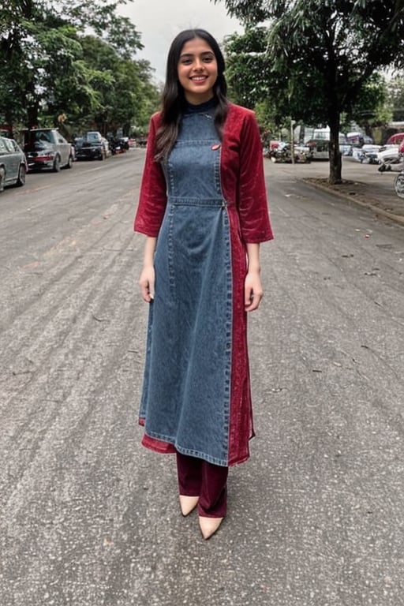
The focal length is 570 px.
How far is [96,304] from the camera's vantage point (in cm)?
527

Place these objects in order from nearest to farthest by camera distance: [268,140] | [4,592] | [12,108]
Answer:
[4,592]
[12,108]
[268,140]

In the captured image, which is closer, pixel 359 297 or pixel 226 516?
pixel 226 516

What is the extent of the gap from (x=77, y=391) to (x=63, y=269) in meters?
3.32

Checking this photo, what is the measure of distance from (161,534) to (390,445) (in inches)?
52.5

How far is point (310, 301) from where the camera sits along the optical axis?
5.41 metres

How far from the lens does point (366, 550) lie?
7.32 ft

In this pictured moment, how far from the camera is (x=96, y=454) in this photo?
114 inches

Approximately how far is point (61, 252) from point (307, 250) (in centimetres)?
330

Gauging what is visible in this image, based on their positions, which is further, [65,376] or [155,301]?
[65,376]

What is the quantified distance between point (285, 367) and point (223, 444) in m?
1.73

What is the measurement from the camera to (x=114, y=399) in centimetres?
346

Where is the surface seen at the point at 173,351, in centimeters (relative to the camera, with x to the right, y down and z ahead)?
(-11, 20, 233)

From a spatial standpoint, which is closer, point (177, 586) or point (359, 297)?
point (177, 586)

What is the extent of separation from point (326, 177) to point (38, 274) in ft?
54.3

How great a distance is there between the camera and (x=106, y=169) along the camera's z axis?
2495cm

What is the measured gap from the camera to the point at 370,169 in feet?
84.5

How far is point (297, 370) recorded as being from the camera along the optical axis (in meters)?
3.87

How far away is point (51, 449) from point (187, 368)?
1050 millimetres

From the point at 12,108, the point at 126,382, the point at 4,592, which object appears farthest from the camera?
the point at 12,108

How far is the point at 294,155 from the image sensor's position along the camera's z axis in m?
31.6

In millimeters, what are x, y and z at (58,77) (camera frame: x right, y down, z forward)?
(-5486, -8630, 21797)

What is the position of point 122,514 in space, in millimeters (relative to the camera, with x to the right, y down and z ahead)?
(-341, 910, 2443)
